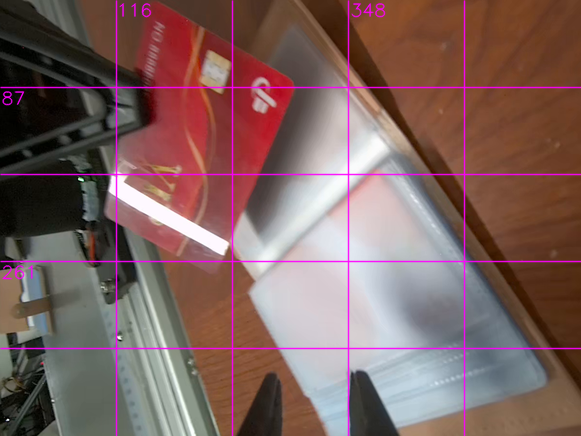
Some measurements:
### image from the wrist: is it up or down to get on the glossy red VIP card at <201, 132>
Up.

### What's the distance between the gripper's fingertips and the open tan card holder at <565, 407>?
Approx. 2.6 inches.

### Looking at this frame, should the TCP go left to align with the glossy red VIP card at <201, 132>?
Yes.

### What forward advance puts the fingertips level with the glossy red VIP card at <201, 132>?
Approx. 2.4 inches.

